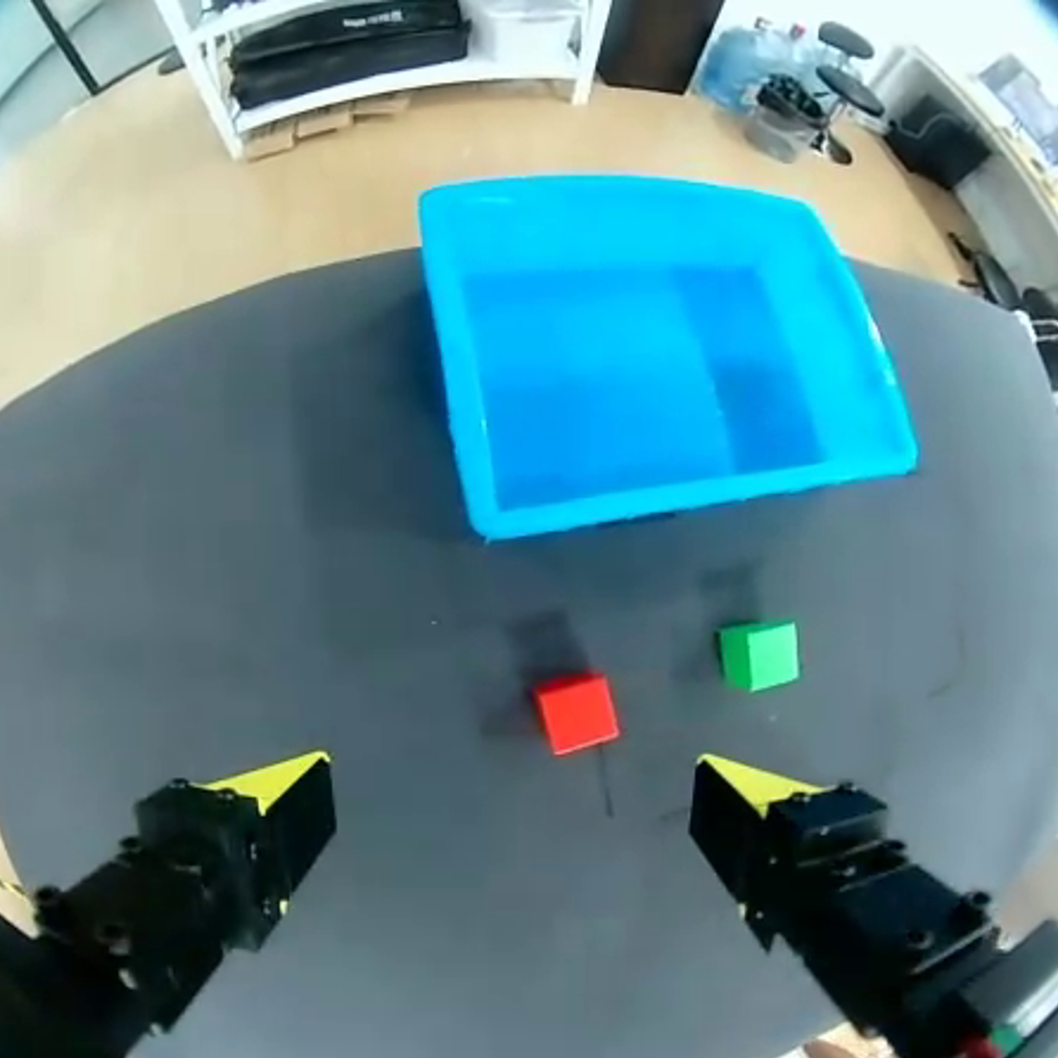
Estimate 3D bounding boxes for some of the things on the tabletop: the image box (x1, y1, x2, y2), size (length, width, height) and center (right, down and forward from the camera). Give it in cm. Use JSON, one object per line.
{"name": "green cube", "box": [716, 622, 799, 693], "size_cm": [3.1, 3.1, 3.0], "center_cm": [11.6, 6.1, 23.1]}
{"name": "blue plastic bin", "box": [420, 176, 918, 538], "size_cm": [23.2, 17.1, 7.3], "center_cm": [7.4, -9.4, 22.9]}

